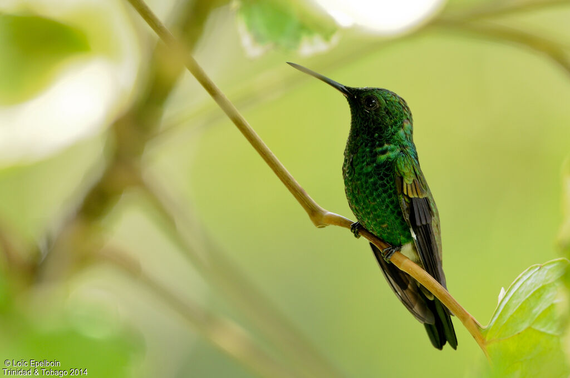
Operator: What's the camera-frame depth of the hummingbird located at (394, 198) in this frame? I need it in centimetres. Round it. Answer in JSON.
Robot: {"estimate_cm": 21}
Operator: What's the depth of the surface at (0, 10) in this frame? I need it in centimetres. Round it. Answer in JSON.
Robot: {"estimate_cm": 21}
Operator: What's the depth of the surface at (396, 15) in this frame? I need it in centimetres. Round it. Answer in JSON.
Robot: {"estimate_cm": 20}
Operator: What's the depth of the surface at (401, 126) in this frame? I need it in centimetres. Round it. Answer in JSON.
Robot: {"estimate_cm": 22}
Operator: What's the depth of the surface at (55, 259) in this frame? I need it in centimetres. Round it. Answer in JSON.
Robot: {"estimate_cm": 23}
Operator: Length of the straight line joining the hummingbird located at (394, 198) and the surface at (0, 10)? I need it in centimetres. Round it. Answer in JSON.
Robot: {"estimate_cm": 12}
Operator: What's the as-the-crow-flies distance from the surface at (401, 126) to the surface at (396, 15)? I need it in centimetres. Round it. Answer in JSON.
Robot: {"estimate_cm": 4}
